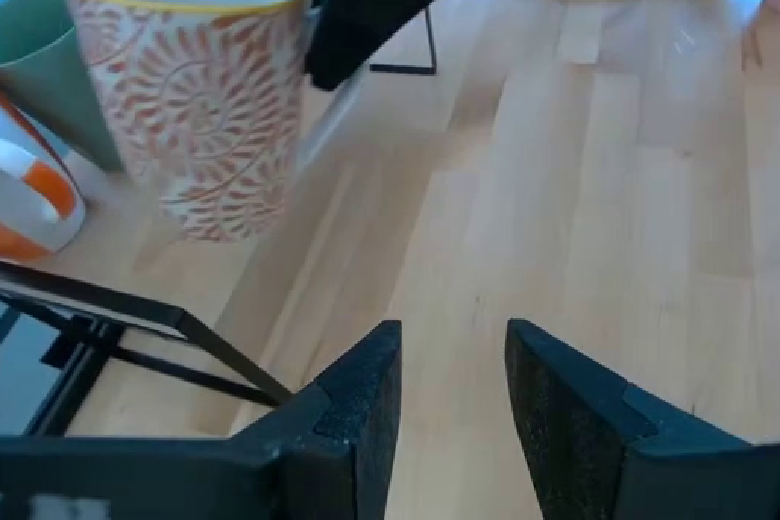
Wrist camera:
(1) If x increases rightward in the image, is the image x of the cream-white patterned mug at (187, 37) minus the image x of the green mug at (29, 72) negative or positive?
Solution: positive
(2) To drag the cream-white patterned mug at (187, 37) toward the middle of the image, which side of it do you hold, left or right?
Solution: right
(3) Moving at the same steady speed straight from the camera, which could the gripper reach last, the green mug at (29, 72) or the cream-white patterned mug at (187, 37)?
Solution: the green mug
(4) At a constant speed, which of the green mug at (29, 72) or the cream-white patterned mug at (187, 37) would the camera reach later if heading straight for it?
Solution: the green mug
